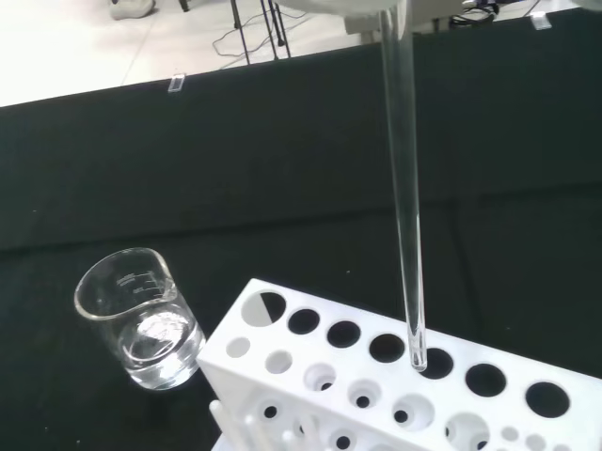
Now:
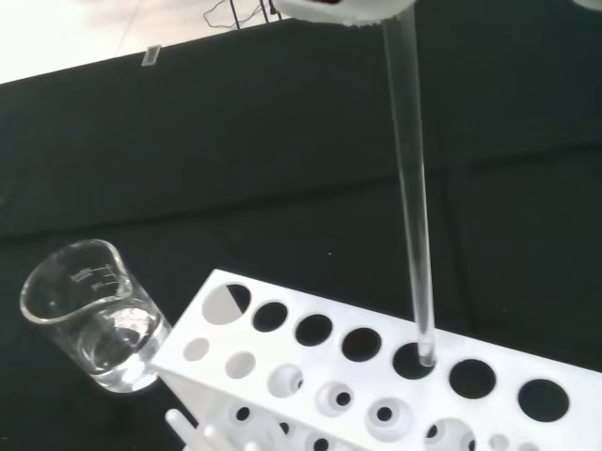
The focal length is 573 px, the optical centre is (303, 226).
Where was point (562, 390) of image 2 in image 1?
[563, 391]
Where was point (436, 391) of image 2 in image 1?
[454, 389]
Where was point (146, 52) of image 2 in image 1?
[171, 79]
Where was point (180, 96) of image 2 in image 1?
[206, 121]
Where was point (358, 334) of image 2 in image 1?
[383, 339]
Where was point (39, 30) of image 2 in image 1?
[49, 49]
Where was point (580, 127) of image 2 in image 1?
[578, 168]
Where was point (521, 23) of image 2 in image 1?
[525, 71]
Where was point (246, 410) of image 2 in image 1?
[273, 408]
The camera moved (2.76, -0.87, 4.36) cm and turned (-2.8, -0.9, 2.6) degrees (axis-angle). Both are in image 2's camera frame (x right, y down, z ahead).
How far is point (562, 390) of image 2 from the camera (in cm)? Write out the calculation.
Same point in image 1: (563, 391)
Lens distortion: small
Without the rotation = (563, 391) rotated by (2.8, 0.9, -2.6) degrees = (577, 350)
Parallax in y = 350 − 390 = -40 px
Pixels from centre = 350 − 226 = 124 px
Depth = (focal length × move down − pixels from centre × move ahead) ÷ parallax = (573 × (-0.87) − 124 × 4.36) ÷ (-40) = (-498.51 − 540.64) ÷ (-40) = -1039.15 ÷ (-40) = 26.0 cm
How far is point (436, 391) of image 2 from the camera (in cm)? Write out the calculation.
Same point in image 1: (454, 389)
Lens distortion: small
Without the rotation = (454, 389) rotated by (2.8, 0.9, -2.6) degrees = (468, 353)
Parallax in y = 353 − 391 = -38 px
Pixels from centre = 353 − 226 = 127 px
Depth = (focal length × move down − pixels from centre × move ahead) ÷ parallax = (573 × (-0.87) − 127 × 4.36) ÷ (-38) = (-498.51 − 553.72) ÷ (-38) = -1052.23 ÷ (-38) = 27.7 cm
